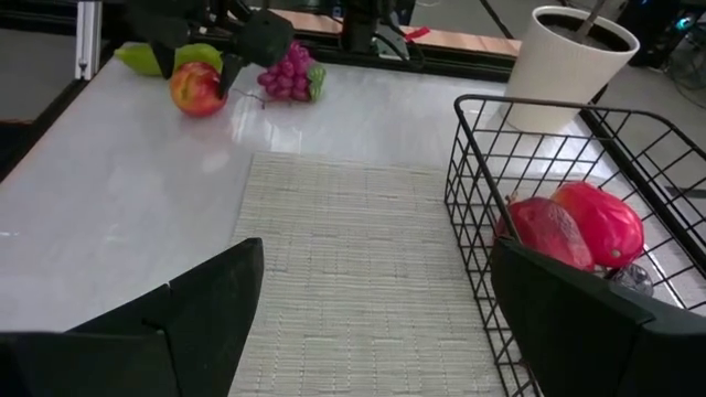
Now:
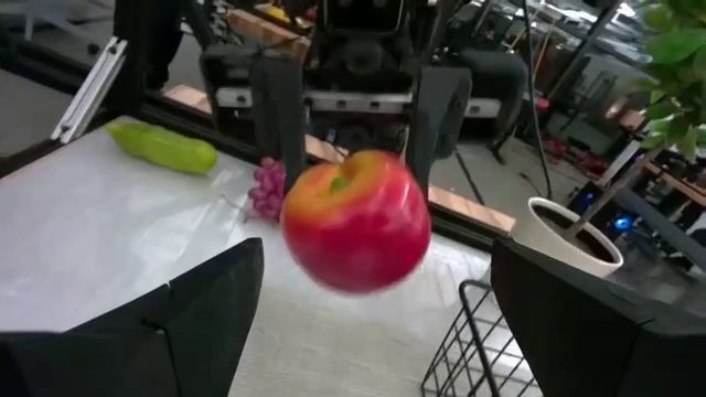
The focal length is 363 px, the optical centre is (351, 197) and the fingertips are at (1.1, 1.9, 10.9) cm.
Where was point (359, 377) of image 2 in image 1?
[388, 205]
